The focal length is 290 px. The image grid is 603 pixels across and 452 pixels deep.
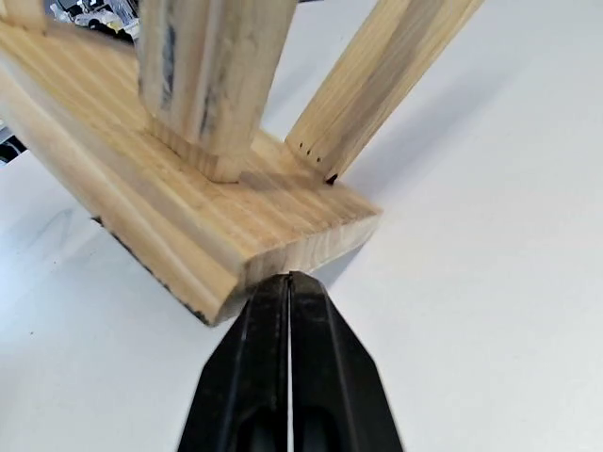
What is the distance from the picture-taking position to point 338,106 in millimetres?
178

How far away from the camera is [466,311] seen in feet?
0.457

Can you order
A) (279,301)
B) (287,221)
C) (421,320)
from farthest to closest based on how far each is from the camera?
(421,320), (287,221), (279,301)

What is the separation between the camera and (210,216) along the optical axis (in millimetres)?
84

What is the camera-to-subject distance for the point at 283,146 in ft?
0.663

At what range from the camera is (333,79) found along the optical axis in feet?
0.588

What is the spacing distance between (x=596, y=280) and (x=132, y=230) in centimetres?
19.2

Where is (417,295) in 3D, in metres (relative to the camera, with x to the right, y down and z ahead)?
(0.065, 0.023, 0.153)

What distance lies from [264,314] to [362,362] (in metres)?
0.025

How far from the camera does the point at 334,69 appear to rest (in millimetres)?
178

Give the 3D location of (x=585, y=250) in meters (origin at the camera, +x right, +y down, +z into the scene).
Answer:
(0.138, 0.000, 0.135)

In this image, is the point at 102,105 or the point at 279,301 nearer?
the point at 279,301

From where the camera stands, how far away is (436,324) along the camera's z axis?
141mm

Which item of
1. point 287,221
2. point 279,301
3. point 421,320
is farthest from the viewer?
point 421,320

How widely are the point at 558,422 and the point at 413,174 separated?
6.07 inches

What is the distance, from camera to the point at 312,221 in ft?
0.379

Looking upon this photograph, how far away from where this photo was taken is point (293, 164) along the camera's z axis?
7.19 inches

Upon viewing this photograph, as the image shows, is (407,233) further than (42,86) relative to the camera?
Yes

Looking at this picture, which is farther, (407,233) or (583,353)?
(407,233)

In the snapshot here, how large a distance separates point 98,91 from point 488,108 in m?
0.242

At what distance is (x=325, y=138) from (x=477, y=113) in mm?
119

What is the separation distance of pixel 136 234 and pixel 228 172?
1.45 inches

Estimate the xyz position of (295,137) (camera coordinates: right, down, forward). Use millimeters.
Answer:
(-1, -78, 197)
